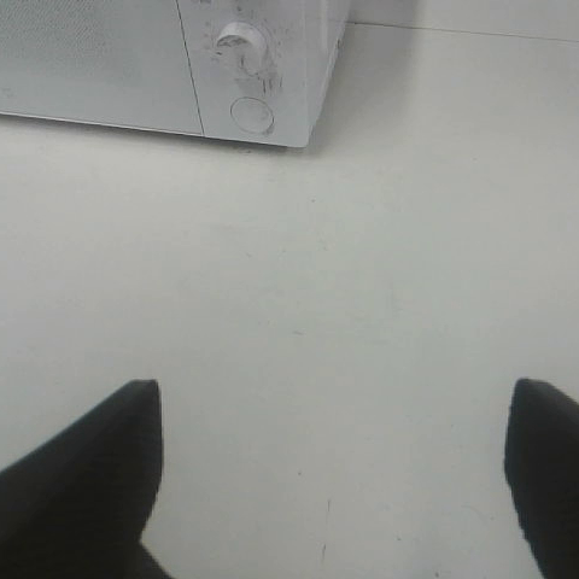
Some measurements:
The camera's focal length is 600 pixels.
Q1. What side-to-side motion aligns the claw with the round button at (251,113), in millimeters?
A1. From here, 61 millimeters to the left.

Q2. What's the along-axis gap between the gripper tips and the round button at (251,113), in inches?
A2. 16.4 inches from the fingertips.

